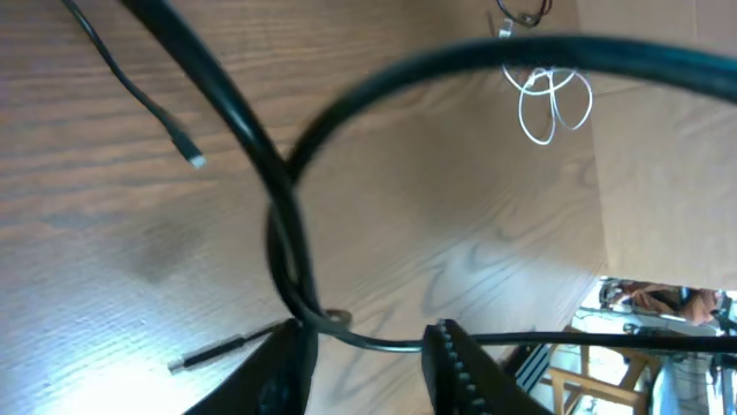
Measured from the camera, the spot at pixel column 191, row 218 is 10.6in away.
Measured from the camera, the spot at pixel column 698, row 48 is 24.2in away.
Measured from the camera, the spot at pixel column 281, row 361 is 2.8in away.
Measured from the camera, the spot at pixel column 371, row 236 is 15.0in away.
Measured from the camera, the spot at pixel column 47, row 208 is 8.6in away.
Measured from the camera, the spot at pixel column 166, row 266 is 10.2in away.
